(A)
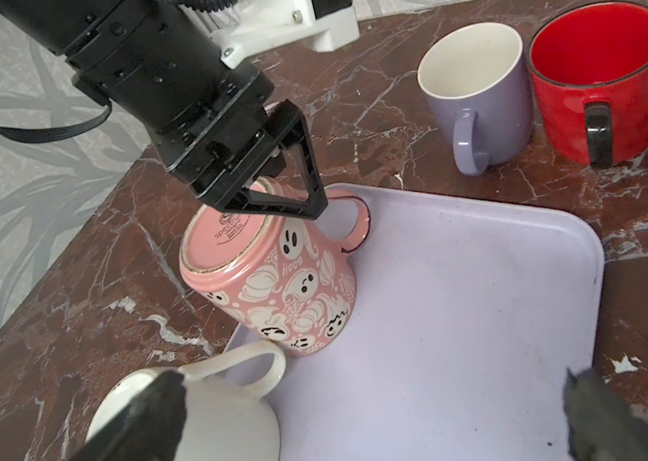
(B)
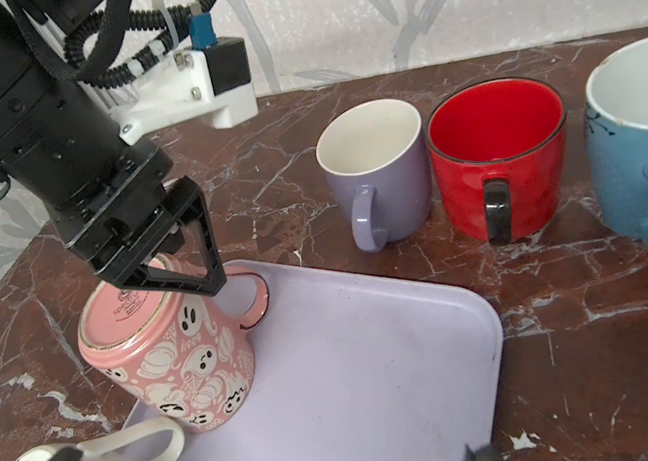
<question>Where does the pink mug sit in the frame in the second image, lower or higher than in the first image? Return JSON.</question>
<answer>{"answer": "lower"}</answer>
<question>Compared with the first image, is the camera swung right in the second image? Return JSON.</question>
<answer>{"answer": "yes"}</answer>
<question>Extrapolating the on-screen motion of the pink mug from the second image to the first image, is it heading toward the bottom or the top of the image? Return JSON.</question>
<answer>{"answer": "the top"}</answer>
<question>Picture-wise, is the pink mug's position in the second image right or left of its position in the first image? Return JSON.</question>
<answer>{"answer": "left"}</answer>
